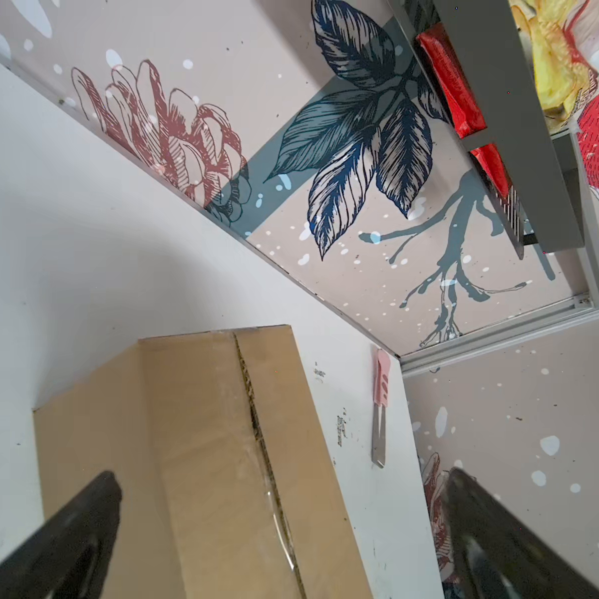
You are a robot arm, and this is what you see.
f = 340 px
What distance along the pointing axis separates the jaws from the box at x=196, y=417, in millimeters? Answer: Estimated 72mm.
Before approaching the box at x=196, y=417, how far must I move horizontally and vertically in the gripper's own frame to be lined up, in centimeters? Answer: Go 4.2cm left and 4.8cm down.
